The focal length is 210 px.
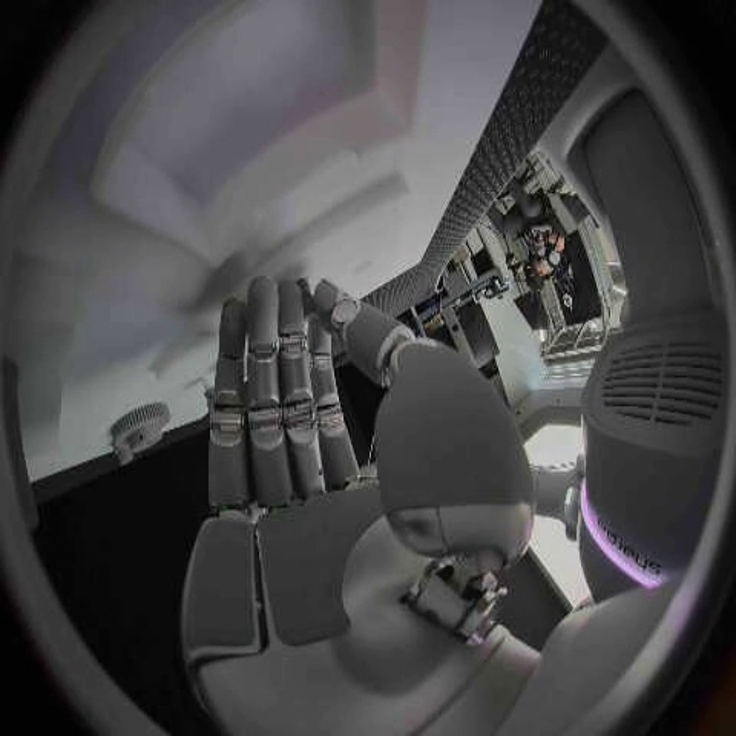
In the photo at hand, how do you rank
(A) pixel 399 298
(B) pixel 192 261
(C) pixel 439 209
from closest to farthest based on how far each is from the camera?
(B) pixel 192 261
(C) pixel 439 209
(A) pixel 399 298

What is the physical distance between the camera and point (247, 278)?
90 mm

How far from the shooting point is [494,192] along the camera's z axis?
0.161m

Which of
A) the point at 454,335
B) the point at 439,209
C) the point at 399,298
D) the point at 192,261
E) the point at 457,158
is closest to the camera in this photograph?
the point at 192,261

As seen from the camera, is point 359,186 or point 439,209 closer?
point 359,186

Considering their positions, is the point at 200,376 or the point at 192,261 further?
the point at 200,376

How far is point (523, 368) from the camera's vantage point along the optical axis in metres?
2.838

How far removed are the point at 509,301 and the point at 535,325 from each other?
51.3 cm

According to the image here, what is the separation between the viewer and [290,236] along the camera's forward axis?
84 mm

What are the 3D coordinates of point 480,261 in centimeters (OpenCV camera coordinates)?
(82.9, -58.8, 123.3)

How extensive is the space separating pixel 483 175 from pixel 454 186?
0.119 ft

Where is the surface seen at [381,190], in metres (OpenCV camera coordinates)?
(0.009, -0.071, 0.089)

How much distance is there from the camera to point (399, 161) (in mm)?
76

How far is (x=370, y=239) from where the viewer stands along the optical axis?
129 mm

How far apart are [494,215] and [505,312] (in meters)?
1.462

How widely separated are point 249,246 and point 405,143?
7.5 cm

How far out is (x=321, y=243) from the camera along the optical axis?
0.102 m

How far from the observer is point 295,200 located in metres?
0.067

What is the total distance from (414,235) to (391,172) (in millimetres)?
93

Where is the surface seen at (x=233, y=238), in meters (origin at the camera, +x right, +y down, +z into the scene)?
(-0.049, -0.039, 0.064)

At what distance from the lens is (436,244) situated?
23.0 centimetres

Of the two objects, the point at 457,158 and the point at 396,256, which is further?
the point at 396,256

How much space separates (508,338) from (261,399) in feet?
11.864
